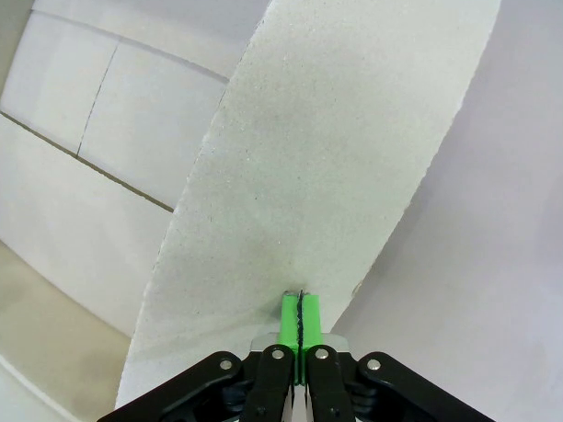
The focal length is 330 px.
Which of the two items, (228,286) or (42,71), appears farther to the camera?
(42,71)

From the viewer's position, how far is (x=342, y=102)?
0.397 feet

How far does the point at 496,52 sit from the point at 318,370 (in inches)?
8.57

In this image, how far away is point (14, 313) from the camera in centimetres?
19.7

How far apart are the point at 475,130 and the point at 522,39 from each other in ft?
0.268

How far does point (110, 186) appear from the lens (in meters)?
0.221

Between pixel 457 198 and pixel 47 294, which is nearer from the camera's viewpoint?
pixel 457 198

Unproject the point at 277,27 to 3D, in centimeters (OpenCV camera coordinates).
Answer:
(-0.2, -6.5, 10.6)

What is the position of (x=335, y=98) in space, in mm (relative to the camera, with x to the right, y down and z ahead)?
(20, -43, 121)

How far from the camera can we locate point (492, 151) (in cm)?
18.6

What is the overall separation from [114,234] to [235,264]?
145mm

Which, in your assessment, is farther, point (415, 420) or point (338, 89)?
point (338, 89)

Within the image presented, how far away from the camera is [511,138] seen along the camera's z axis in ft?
0.599

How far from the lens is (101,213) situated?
0.226 metres

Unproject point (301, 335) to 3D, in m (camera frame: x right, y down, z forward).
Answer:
(0.007, 0.045, 0.115)

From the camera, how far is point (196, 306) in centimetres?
13.4

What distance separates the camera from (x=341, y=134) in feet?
0.409

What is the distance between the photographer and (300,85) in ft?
0.388

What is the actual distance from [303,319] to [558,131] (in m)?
0.222

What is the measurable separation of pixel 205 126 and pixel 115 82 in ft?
0.260

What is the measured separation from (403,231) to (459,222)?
0.130 ft

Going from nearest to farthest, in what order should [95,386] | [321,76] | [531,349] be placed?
[321,76] < [95,386] < [531,349]

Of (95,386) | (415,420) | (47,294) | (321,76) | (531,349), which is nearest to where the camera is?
(415,420)
